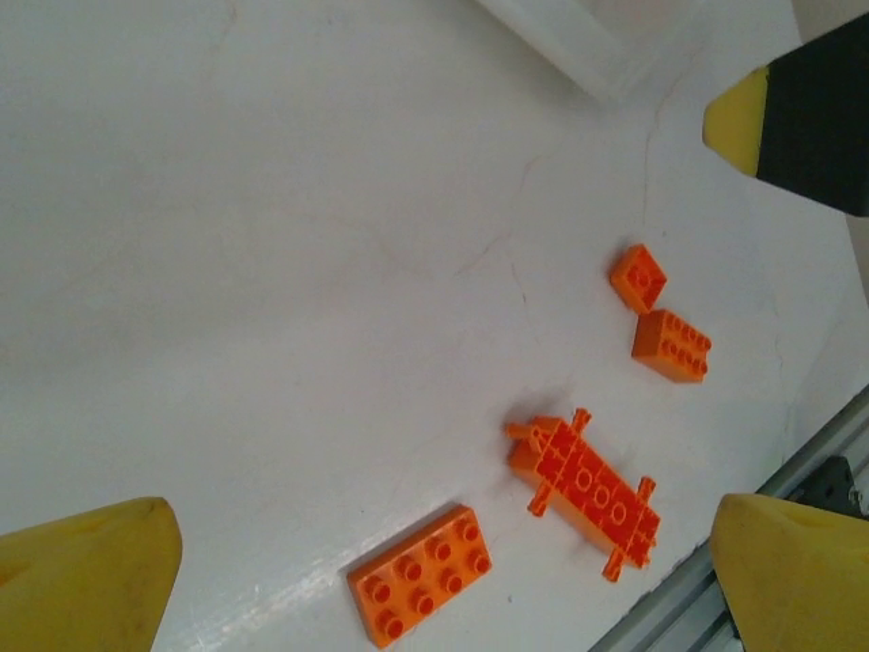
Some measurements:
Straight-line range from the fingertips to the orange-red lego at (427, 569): 15.4 cm.
